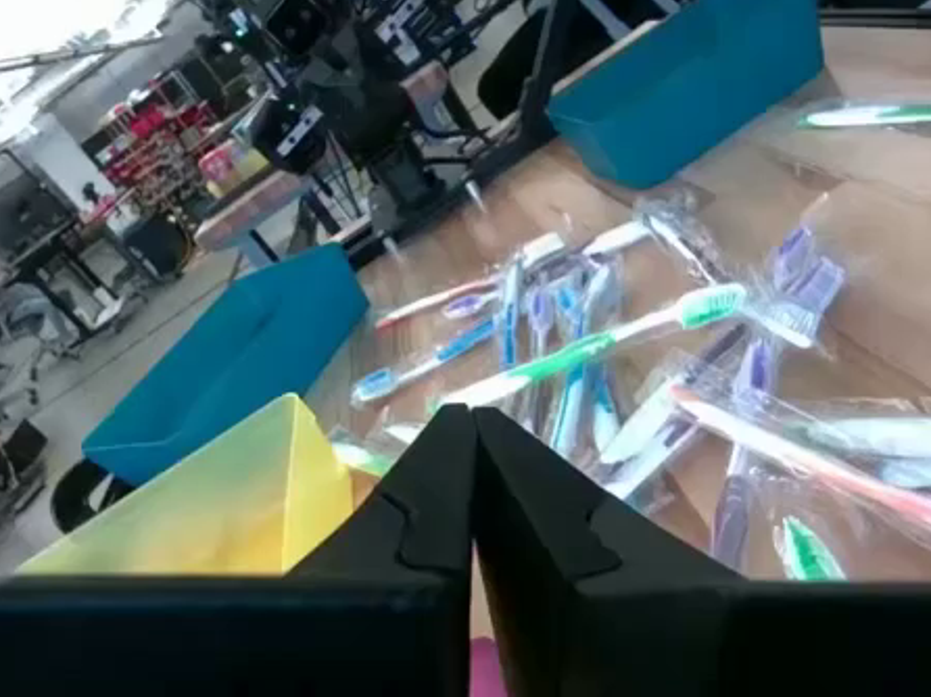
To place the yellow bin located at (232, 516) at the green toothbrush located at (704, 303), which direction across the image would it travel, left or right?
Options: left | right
right
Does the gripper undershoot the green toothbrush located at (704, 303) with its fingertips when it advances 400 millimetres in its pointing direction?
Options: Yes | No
No
